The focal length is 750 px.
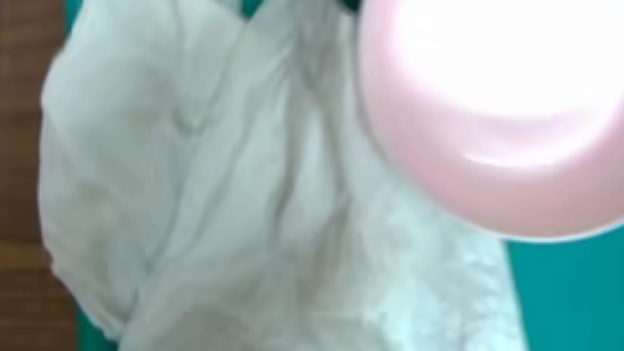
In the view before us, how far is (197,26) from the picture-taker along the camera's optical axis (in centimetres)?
25.3

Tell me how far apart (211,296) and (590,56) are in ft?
0.524

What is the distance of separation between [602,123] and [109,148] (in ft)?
0.555

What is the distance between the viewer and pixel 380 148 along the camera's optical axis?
0.235 metres

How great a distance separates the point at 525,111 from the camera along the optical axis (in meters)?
0.265

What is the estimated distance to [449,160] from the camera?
25.5cm

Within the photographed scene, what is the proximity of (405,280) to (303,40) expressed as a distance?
0.091m

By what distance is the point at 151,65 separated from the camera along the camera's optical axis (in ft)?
0.828

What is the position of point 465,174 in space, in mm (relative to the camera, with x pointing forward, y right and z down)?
(252, 53, 0)

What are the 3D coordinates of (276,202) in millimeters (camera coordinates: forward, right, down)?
(260, -11, 9)

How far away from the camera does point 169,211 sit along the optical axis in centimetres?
26.6

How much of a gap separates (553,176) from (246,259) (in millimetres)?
111

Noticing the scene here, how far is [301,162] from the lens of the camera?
0.252 meters

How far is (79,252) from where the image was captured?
10.24 inches

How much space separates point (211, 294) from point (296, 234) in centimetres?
3.9

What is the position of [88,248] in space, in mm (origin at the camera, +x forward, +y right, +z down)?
(261, -70, 23)

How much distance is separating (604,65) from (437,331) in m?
0.114

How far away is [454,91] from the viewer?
264 mm
